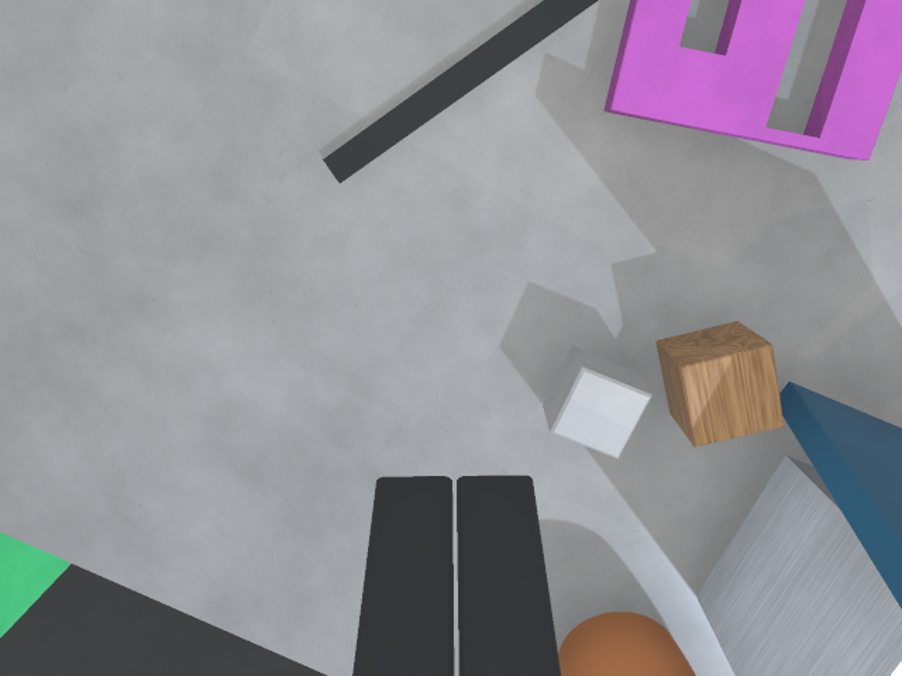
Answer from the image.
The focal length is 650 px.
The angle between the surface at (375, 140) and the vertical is 90°.
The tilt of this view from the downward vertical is 17°.
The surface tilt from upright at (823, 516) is 0°.
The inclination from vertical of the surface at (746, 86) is 90°.
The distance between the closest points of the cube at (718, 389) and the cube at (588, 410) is 13 millimetres.
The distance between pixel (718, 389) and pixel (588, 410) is 59 millimetres.
